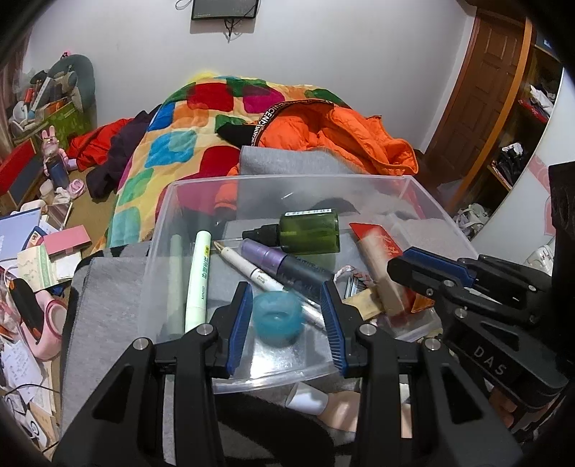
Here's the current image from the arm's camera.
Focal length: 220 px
**The spot at pixel (324, 222) — depth? Write numbers in words.**
Seven inches

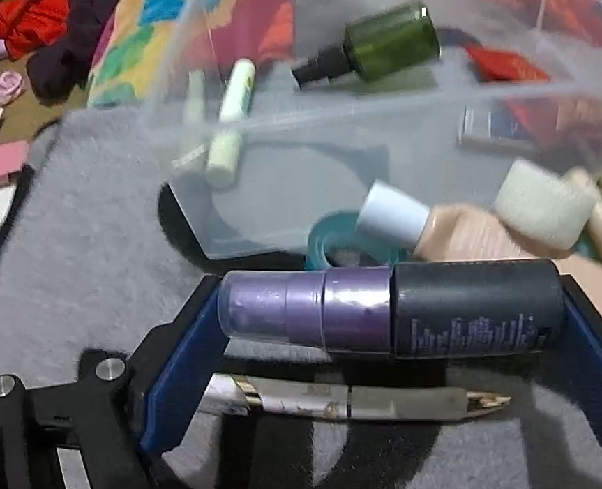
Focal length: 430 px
**The spot at pixel (372, 337) — depth? Write numbers in words.**
Four inches

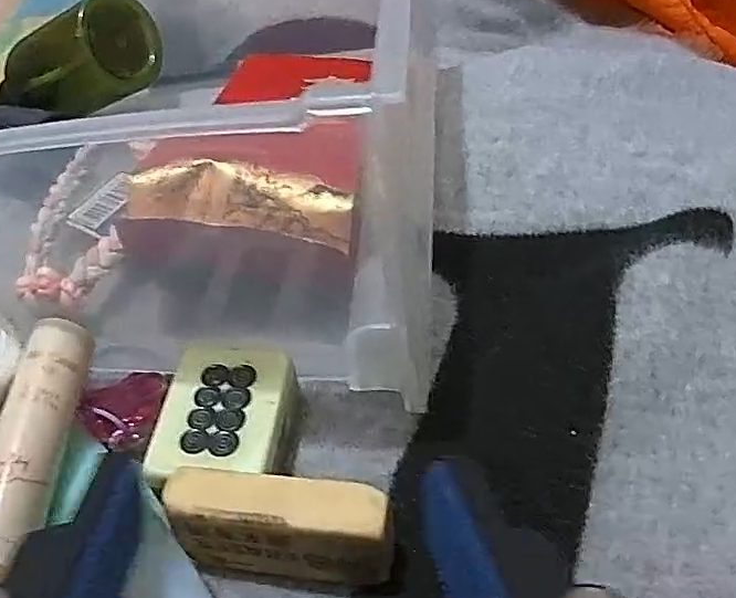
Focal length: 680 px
**The spot at pixel (337, 483) — depth? Write numbers in words.**
Four inches

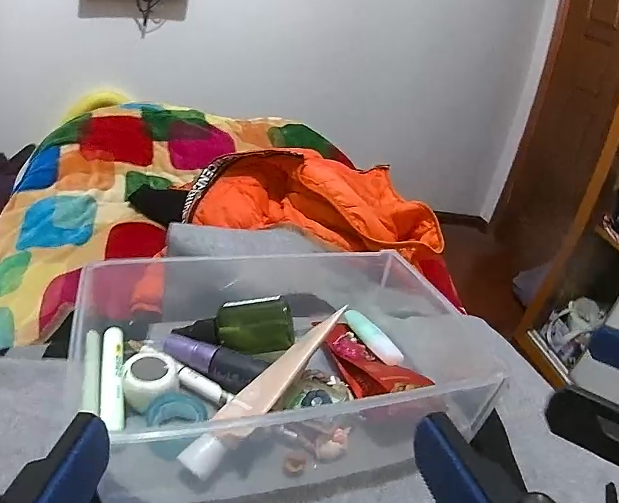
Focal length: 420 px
**The spot at pixel (47, 16) — depth? Write numbers in words.**
Forty-six inches

